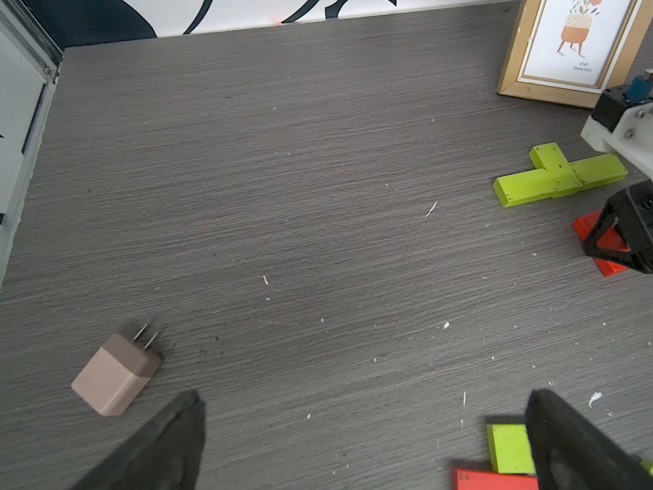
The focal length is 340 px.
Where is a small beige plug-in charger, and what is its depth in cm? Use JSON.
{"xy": [122, 365], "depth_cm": 26.8}
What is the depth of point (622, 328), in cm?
31.3
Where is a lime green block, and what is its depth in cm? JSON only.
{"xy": [509, 445], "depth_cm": 25.7}
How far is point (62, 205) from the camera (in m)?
0.37
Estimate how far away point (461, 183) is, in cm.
38.3
